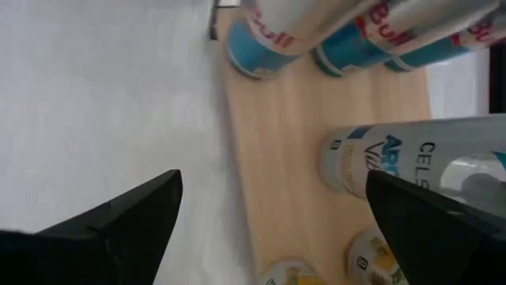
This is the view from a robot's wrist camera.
Suppose the picture is rotated 270 degrees counterclockwise. Is the white-and-blue can @ x=478, y=36 then in the top or bottom half?
Answer:
bottom
Would a gripper nudging the white can @ x=443, y=153 straight to the image's closest side edge push it left or right?
Answer:
right
Which vertical edge of the frame is not the closest one to the white can @ x=443, y=153, left or right?
Answer:
left
